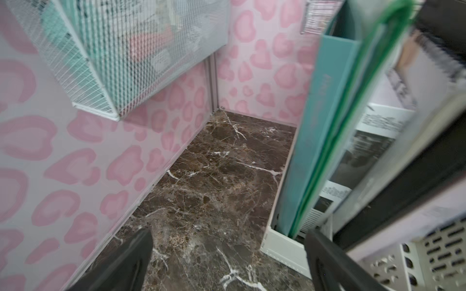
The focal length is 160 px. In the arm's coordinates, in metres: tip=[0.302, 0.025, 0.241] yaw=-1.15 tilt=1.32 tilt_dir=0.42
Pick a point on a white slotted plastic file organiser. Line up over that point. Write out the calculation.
White slotted plastic file organiser: pixel (115, 49)
Going straight down, the gripper lands: below the picture
Error right in the picture ≈ -0.119 m
Error up in the picture ≈ 0.157 m
Picture right, in the arm's axes = (cos(yaw), sin(yaw)) = (cos(-1.15), sin(-1.15)) = (0.408, -0.913)
Picture up, in the arm's axes = (-sin(yaw), cos(yaw)) = (0.913, 0.408)
Move = error right × picture right + error up × picture up = -0.119 × (0.408, -0.913) + 0.157 × (0.913, 0.408) = (0.095, 0.173) m
New position = tip + move = (0.302, 0.025) + (0.095, 0.173) = (0.397, 0.198) m
Distance to move = √(0.095² + 0.173²) = 0.197 m
Lined up before moving (within 0.02 m)? 0.197 ≥ 0.02, so no
